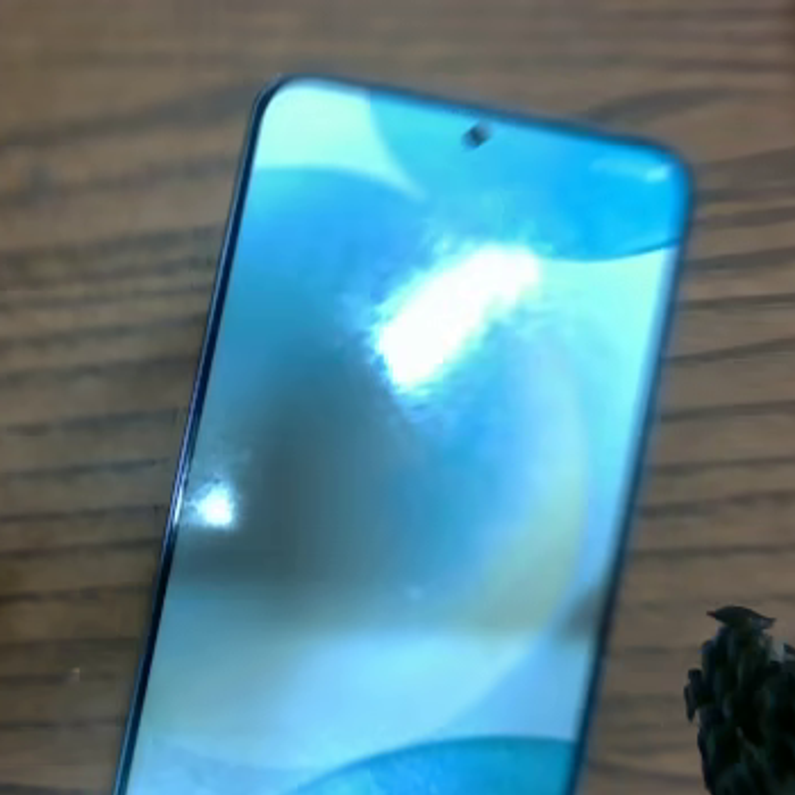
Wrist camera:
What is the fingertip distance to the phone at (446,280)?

6.7 cm.

